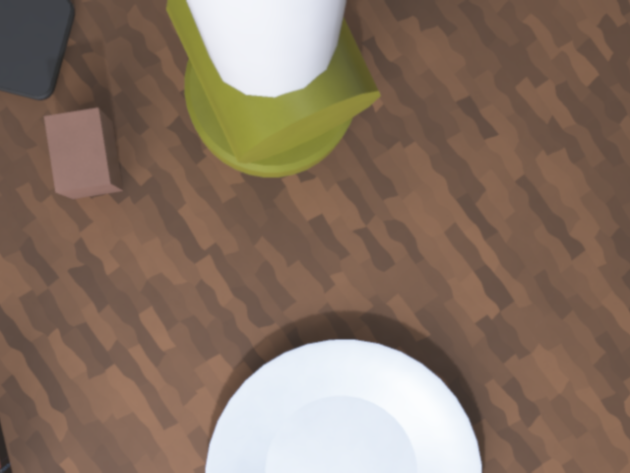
The distance from the camera to the block near [83, 154] exceeds that to the spot at [356, 78] by 84 mm.
By my estimate, the spot at [532, 144] is 545 mm from the camera.
The camera sees the spot at [397, 391] at a depth of 520 mm.
